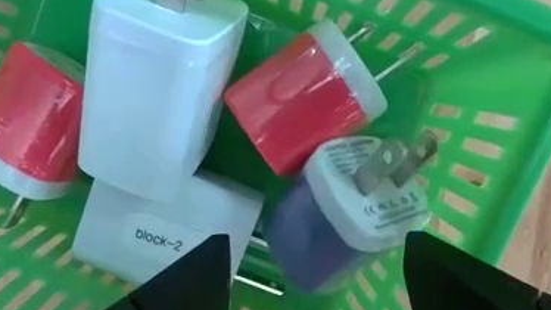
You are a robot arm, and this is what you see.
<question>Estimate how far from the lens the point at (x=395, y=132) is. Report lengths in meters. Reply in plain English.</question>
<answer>Seen from the camera, the point at (x=395, y=132) lies at a depth of 0.152 metres.</answer>
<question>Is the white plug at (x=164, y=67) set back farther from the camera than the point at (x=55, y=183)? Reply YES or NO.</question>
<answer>NO.</answer>
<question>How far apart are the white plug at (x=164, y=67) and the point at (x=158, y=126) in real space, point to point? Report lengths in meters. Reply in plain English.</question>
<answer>A straight line from the white plug at (x=164, y=67) to the point at (x=158, y=126) would be 0.014 metres long.</answer>
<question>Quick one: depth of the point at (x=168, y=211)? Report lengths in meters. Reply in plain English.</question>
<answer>From the lens, the point at (x=168, y=211) is about 0.127 metres away.</answer>
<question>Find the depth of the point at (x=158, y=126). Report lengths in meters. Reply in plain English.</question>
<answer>Looking through the camera, the point at (x=158, y=126) is about 0.114 metres away.</answer>
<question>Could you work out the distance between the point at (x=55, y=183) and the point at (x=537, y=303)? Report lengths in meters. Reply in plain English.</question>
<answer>The straight-line distance between the point at (x=55, y=183) and the point at (x=537, y=303) is 0.117 metres.</answer>
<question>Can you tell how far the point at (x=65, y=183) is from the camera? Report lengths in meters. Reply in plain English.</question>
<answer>In this image, the depth of the point at (x=65, y=183) is roughly 0.135 metres.</answer>
